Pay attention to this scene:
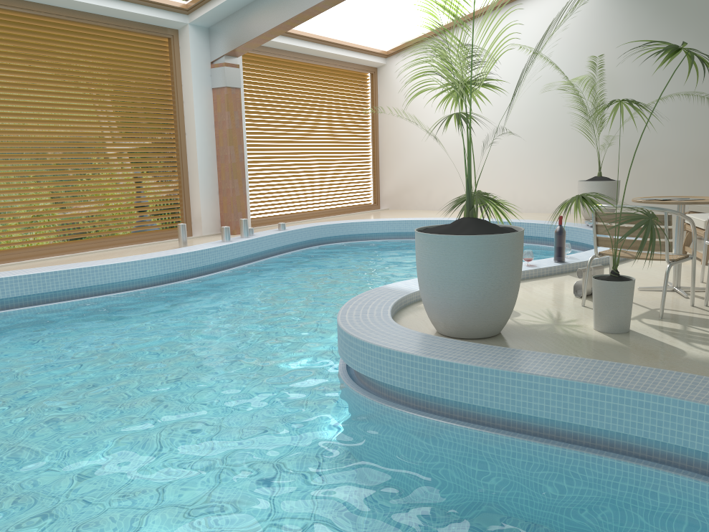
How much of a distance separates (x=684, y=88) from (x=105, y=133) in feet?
29.5

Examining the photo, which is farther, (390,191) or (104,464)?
(390,191)

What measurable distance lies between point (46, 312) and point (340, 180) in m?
7.93

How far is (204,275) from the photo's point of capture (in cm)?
769

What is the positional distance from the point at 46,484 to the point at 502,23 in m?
11.4

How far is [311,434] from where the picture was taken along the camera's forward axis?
3157 millimetres

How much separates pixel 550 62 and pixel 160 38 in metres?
6.41

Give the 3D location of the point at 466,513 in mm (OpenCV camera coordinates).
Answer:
(426, 941, 2420)

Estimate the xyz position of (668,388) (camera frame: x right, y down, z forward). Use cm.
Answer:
(135, 52, 272)

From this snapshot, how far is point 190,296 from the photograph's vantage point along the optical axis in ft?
21.5

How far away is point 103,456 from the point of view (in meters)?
2.98

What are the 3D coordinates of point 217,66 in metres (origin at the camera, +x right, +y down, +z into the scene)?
(-2.02, -2.94, 9.39)

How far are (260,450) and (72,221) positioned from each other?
643 centimetres

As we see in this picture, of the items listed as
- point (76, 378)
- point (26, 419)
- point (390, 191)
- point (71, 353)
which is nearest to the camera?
point (26, 419)

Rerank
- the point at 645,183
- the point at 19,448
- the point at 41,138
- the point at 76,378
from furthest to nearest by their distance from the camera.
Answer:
the point at 645,183
the point at 41,138
the point at 76,378
the point at 19,448

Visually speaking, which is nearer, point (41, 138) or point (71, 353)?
point (71, 353)

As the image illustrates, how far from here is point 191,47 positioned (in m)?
9.14

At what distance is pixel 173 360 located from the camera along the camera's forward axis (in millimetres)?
4420

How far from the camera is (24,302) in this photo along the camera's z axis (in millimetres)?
6260

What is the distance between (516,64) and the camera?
11.8 m

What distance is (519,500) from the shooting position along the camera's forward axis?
250cm

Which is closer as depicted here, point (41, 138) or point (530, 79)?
point (41, 138)

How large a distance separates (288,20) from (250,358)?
572 centimetres
